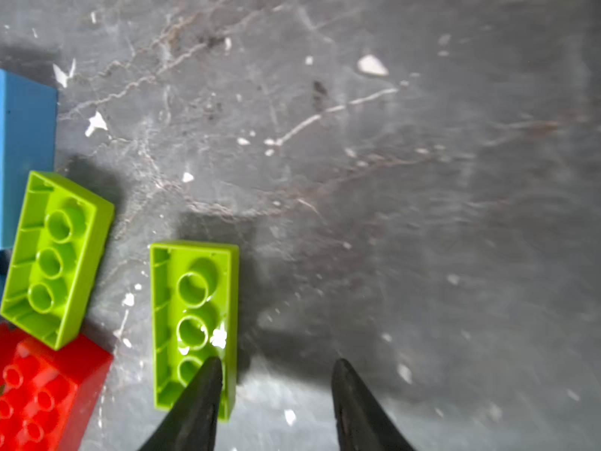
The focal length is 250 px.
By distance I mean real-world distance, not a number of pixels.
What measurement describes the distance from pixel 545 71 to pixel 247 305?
0.405 ft

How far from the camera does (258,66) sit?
0.09 metres

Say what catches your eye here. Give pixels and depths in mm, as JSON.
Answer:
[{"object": "lone green brick", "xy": [192, 312], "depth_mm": 93}]

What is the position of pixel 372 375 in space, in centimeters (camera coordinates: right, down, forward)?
(2.7, 5.5, 10.2)

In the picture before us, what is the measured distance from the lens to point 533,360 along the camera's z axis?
96 millimetres

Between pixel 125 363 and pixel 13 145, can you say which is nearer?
pixel 13 145

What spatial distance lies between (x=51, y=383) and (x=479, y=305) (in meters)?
0.17

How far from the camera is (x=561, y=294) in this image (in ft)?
0.30

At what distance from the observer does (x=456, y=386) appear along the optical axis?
0.10 m

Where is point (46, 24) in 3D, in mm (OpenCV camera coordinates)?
(-106, -79, 95)

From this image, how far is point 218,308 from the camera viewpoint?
0.10 m

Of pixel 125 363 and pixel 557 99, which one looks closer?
pixel 557 99

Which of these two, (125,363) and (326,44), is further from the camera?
(125,363)

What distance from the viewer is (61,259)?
0.10 metres

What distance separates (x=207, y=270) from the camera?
0.09 meters

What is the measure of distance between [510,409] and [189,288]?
124 millimetres

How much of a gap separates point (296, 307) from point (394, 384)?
0.05 meters

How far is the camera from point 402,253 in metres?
0.10
